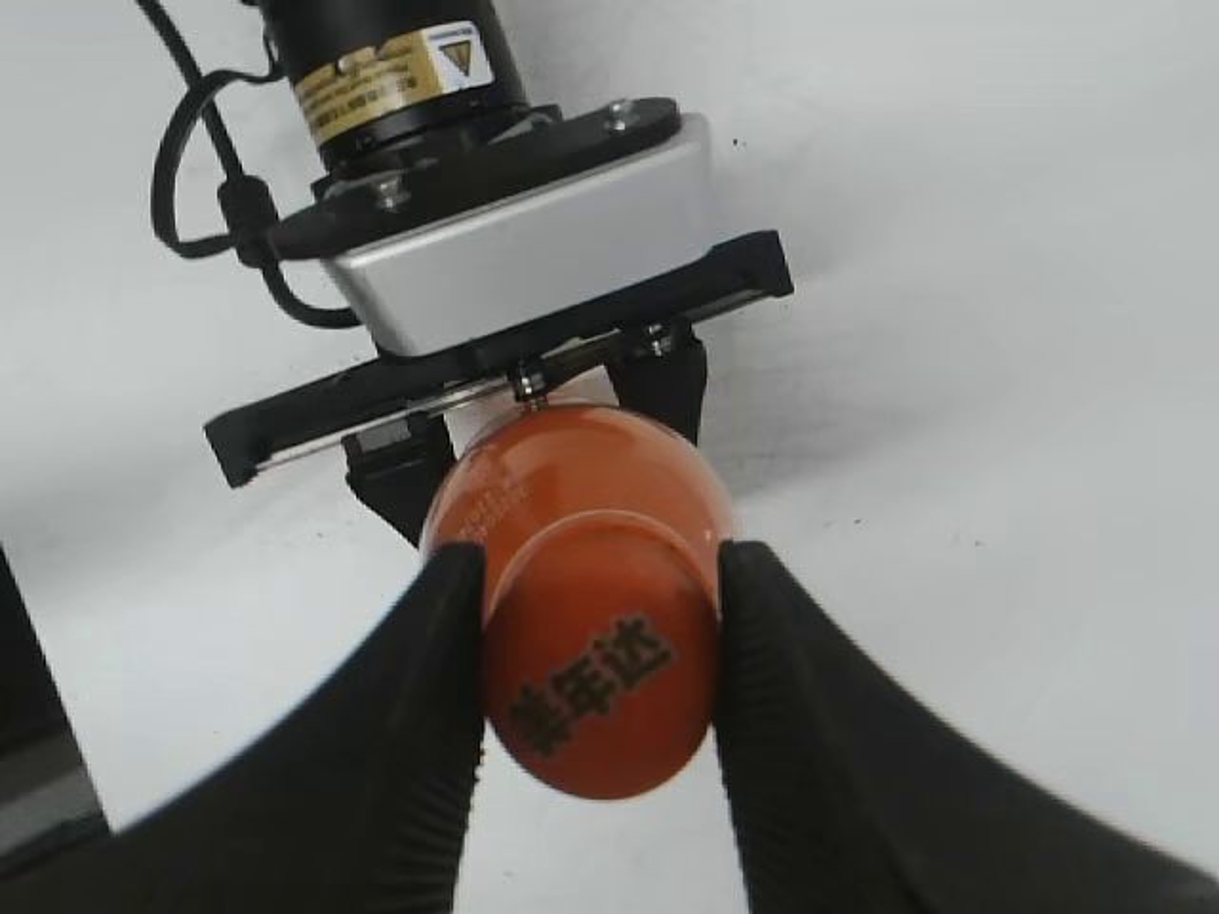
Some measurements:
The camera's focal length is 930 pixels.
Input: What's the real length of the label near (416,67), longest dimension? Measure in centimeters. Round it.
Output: approximately 5 cm
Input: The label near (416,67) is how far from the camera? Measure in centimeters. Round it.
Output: approximately 22 cm
